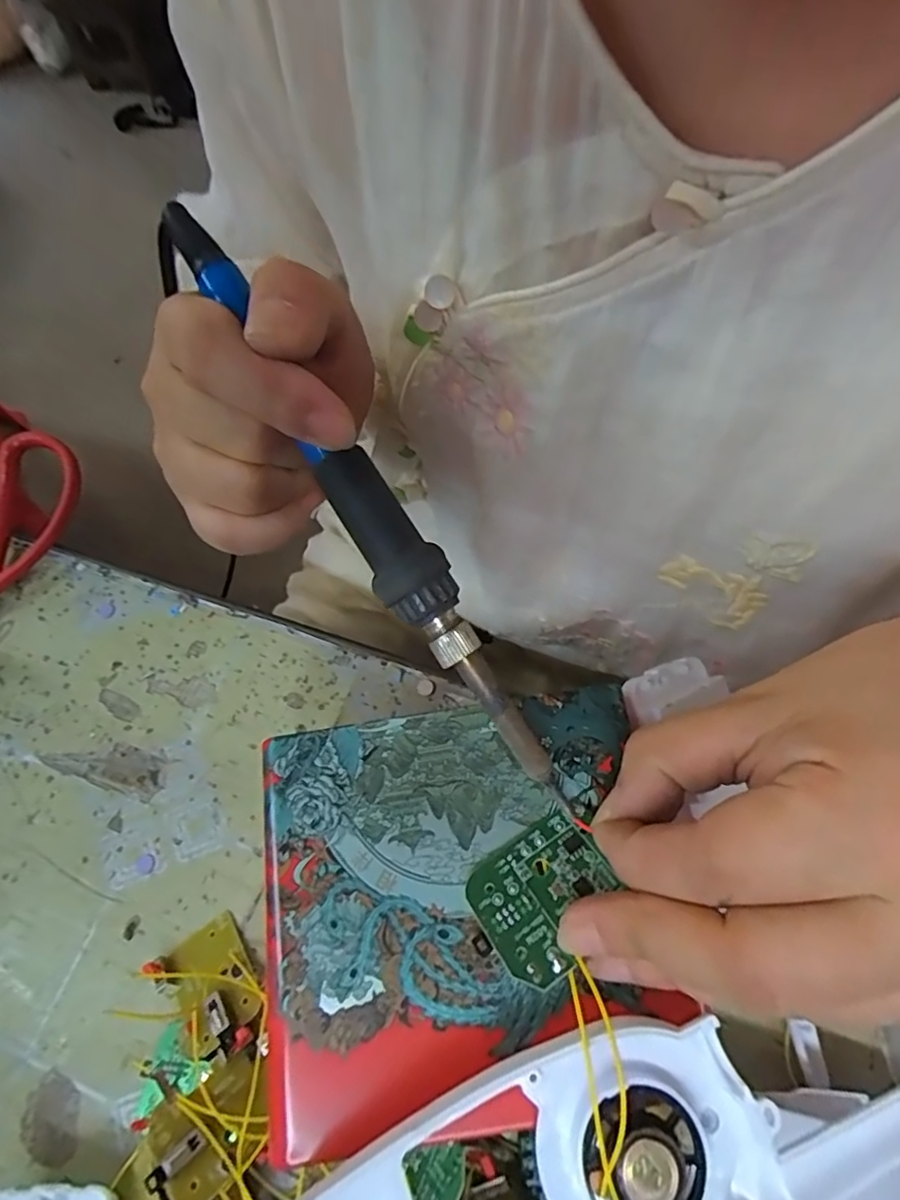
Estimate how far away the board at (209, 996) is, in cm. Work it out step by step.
Opposite edges: (190, 936), (254, 1045)
Actual size ≈ 5.0 cm
Size in pixels = √((254 − 190)² + (1045 − 936)²) = 126 px
Focal length ≈ 590 px
Distance = focal length × actual size ÷ size in pixels = 590 × 5.0 ÷ 126 = 23.4 cm
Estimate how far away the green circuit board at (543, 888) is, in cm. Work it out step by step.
Opposite edges: (490, 943), (605, 860)
Actual size ≈ 3.8 cm
Size in pixels = √((605 − 490)² + (943 − 860)²) = 142 px
Distance = focal length × actual size ÷ size in pixels = 590 × 3.8 ÷ 142 = 15.8 cm
